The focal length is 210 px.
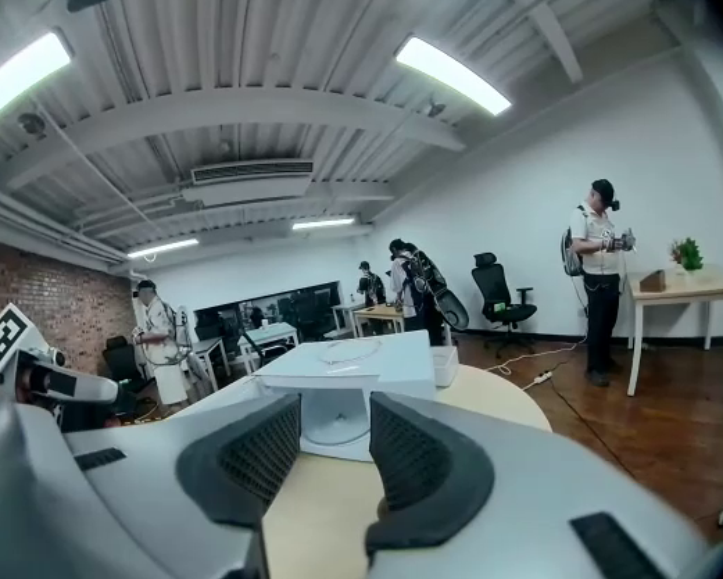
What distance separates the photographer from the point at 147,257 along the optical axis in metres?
2.671

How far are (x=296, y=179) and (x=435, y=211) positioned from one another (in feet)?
7.209

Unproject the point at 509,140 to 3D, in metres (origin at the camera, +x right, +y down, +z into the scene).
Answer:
(1.850, -1.794, 2.017)

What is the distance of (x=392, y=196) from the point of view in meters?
3.911

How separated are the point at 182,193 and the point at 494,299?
4.079 m

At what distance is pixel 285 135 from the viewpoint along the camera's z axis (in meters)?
2.003

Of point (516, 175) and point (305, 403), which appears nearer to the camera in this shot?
point (305, 403)

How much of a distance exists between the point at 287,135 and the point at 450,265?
291.9cm

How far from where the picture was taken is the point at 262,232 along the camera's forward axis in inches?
150.51

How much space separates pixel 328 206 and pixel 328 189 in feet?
1.659

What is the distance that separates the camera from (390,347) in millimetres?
520

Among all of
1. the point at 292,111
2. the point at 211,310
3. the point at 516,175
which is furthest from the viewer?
the point at 211,310

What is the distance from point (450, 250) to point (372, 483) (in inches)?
130.76

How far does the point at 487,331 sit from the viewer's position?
9.581 feet

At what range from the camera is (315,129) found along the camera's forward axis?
206.3 cm

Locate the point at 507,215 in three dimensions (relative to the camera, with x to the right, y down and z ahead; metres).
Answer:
(1.852, -0.922, 2.353)

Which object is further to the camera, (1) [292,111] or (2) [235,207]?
(2) [235,207]

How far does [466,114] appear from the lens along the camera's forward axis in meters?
2.199

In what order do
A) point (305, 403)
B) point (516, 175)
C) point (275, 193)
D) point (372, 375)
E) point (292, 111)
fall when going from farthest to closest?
point (275, 193), point (516, 175), point (292, 111), point (305, 403), point (372, 375)

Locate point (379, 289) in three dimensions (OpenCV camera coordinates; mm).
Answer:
(314, 0, 3647)

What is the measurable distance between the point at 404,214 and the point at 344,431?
153.00 inches

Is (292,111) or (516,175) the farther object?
(516,175)

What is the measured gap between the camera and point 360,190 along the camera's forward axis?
362.1 cm
